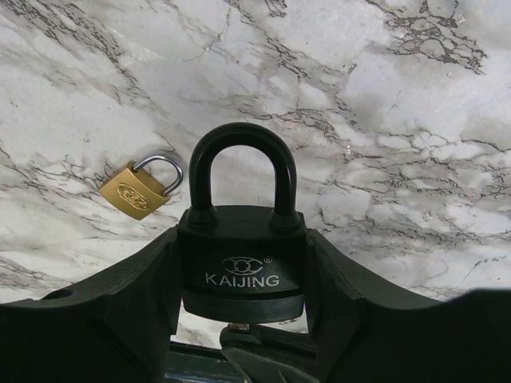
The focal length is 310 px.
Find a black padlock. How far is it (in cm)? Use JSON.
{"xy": [242, 253], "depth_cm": 12.4}
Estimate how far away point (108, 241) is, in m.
0.255
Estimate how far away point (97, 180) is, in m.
0.217
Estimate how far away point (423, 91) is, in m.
0.189
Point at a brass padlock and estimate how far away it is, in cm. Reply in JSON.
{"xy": [132, 191], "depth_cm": 20.9}
